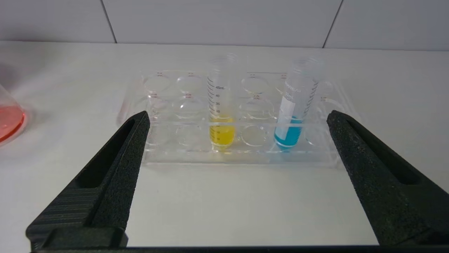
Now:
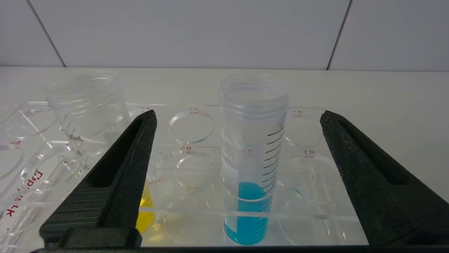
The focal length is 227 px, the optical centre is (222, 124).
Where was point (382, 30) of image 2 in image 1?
[364, 19]
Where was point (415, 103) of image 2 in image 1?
[383, 72]
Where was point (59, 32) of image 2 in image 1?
[118, 15]
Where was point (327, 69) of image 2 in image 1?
[323, 46]
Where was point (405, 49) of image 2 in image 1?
[379, 33]
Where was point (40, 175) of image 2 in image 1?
hidden
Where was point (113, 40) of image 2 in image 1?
[161, 22]
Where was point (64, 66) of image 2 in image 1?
[116, 42]
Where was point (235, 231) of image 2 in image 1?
[282, 138]
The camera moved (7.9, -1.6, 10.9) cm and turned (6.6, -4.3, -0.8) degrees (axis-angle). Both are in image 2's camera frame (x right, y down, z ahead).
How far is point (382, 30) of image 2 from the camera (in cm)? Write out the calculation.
Same point in image 1: (364, 19)
Lens distortion: small
With the camera's turn undone = (364, 19) rotated by (-6.6, 4.3, 0.8) degrees = (383, 47)
Disparity in y = 47 - 30 = 17 px
Pixels from centre = 47 - 124 = -77 px
Depth = (focal length * move down - pixels from centre * move ahead) / disparity = (227 * (-1.6) - (-77) * 10.9) / 17 = (-363.2 - (-839.3)) / 17 = 476.1 / 17 = 28.0 cm
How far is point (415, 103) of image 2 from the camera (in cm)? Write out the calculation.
Same point in image 1: (383, 72)
Lens distortion: small
With the camera's turn undone = (383, 72) rotated by (-6.6, 4.3, 0.8) degrees = (407, 99)
Disparity in x = 407 - 415 = -8 px, too small to triangulate
Depth: about 27.8 cm
